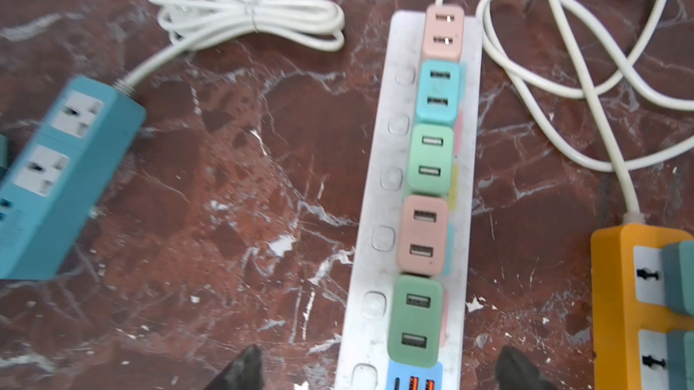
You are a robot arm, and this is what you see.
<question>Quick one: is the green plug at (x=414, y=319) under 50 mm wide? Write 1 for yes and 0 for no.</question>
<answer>1</answer>
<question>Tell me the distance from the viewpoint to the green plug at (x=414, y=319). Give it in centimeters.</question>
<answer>14.9</answer>
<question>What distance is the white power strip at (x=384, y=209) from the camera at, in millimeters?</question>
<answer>202</answer>
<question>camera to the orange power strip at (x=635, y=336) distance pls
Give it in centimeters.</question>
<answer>18.2</answer>
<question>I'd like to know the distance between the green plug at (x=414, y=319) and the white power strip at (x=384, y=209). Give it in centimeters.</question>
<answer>7.4</answer>
